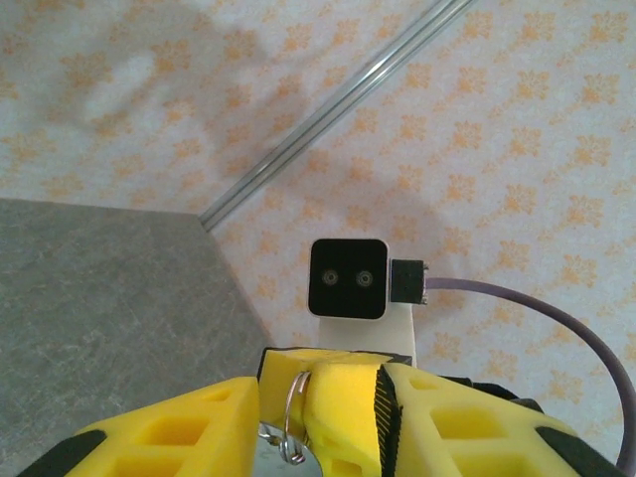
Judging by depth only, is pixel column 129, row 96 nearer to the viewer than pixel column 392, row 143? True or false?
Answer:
true
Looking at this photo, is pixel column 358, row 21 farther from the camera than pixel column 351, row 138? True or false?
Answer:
false
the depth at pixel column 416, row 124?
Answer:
approximately 71.2 cm
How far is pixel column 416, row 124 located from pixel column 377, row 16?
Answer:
approximately 19.4 cm
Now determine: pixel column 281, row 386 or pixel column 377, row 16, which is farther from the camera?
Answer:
pixel column 377, row 16
